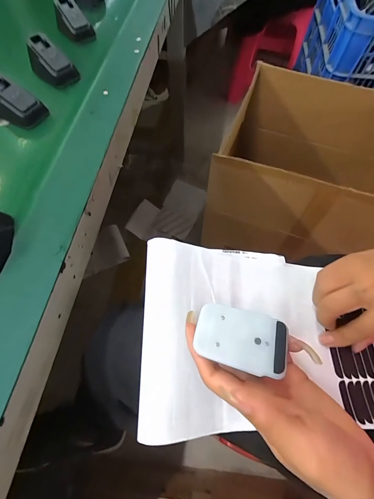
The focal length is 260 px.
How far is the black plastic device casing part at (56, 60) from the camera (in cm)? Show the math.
Endpoints: (29, 37), (74, 83)
Real size ≈ 9.2 cm
Size in pixels = sqrt((74 - 29)^2 + (83 - 37)^2) = 64 px
Distance from the camera = focal length * real size / size in pixels = 260 * 9.2 / 64 = 37.4 cm
